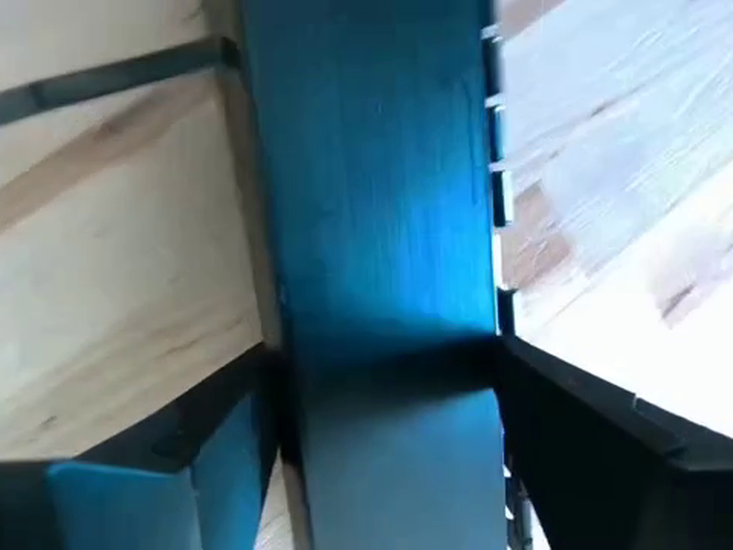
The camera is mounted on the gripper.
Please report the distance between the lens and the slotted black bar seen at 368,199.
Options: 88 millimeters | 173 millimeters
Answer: 88 millimeters
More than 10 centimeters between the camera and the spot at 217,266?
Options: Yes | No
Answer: Yes
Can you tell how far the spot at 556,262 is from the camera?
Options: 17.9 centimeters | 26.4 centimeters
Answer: 17.9 centimeters
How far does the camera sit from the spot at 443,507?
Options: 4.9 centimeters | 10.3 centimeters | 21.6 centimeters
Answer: 10.3 centimeters
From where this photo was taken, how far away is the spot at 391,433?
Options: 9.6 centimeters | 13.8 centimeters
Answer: 9.6 centimeters
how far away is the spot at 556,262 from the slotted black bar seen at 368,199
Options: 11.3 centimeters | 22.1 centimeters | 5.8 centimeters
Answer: 11.3 centimeters
